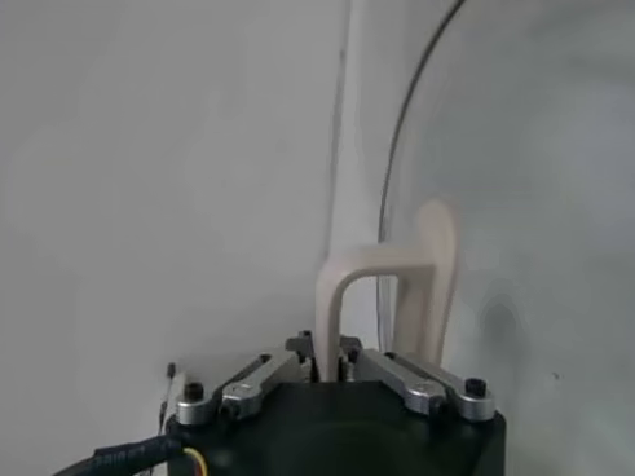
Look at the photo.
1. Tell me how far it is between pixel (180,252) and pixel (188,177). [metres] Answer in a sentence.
That's roughly 0.100 m.
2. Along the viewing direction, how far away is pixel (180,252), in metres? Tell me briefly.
Estimated at 0.546 m.
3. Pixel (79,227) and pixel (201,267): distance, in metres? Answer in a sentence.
It's about 0.156 m.
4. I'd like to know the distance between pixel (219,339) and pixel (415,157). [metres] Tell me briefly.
Estimated: 0.414 m.
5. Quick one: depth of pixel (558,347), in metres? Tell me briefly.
Depth: 0.173 m.
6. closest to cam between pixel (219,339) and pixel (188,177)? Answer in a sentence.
Pixel (188,177) is nearer the lens.
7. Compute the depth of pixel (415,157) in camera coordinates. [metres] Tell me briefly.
0.306 m or so.
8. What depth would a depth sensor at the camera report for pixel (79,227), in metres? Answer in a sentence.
Pixel (79,227) sits about 0.510 m away.
